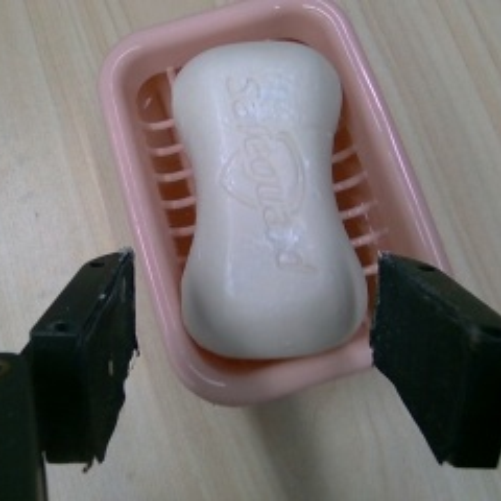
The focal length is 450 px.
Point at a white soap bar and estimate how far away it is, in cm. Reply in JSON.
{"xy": [274, 287], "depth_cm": 11.5}
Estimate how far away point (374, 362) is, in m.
0.116
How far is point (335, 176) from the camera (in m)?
0.150
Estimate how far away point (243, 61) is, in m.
0.126
